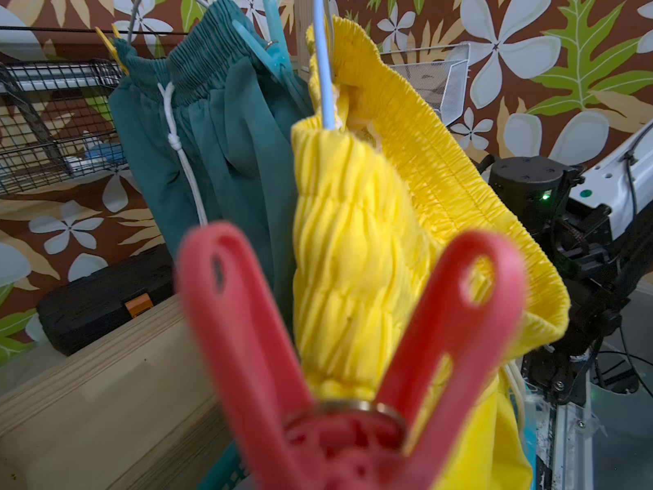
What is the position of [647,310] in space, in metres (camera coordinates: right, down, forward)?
(0.638, 0.121, 0.519)

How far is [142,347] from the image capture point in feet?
1.633

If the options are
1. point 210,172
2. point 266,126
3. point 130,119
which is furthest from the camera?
point 130,119

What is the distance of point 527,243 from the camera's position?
20.1 cm

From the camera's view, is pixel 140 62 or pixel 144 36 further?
pixel 144 36

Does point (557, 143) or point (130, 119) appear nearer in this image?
point (130, 119)

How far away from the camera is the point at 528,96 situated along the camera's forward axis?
572mm

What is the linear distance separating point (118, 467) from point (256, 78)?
0.456m

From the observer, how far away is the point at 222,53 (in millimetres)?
215

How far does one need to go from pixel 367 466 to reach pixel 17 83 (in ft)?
2.047

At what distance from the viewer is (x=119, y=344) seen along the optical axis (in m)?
0.470

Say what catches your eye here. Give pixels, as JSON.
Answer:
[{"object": "red-pink clothespin", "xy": [268, 368]}]

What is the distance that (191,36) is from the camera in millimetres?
220

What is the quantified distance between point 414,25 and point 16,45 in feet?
2.421

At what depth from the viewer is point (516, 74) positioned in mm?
569

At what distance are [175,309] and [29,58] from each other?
41.6 cm

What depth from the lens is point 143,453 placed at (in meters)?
0.369

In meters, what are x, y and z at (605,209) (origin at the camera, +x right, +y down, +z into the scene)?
(0.276, -0.033, 0.259)
